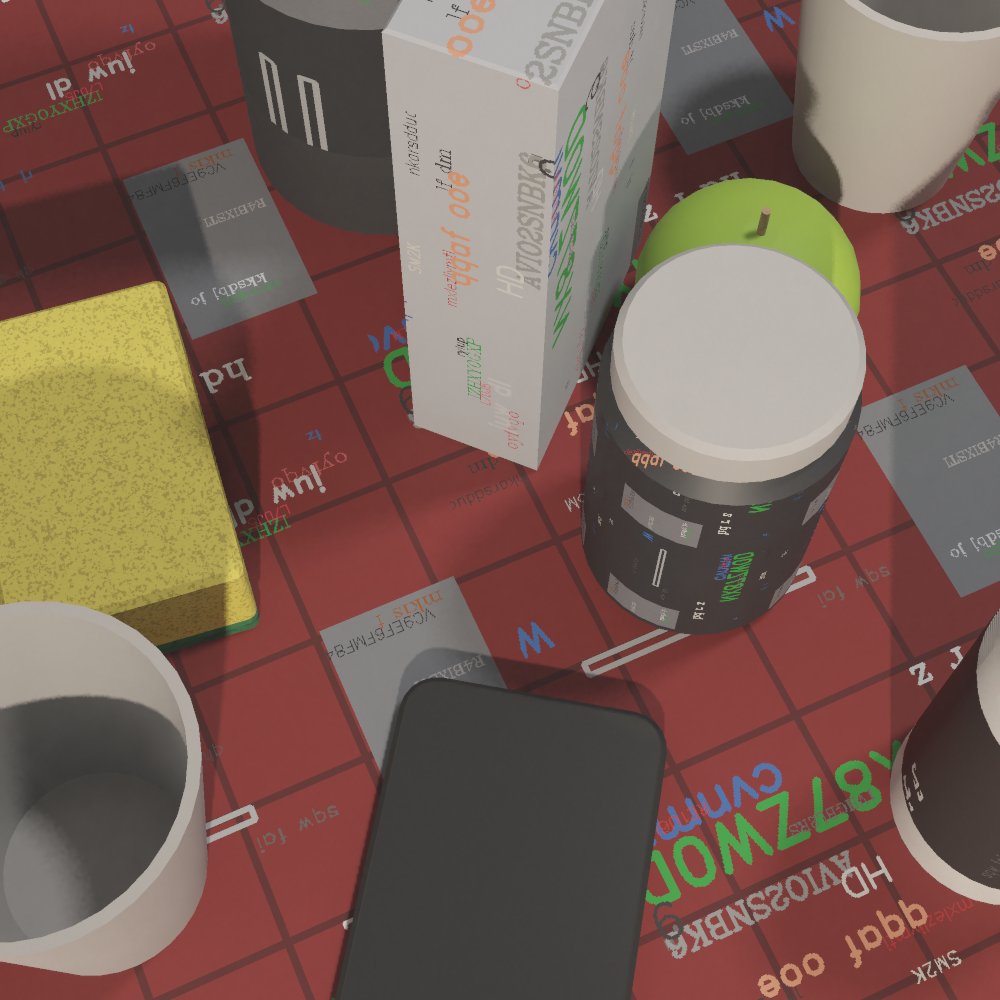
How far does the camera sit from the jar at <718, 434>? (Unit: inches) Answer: 15 in
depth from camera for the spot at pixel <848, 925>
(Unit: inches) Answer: 17 in
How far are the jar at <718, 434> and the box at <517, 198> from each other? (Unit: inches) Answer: 3 in
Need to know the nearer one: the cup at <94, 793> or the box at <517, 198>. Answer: the box
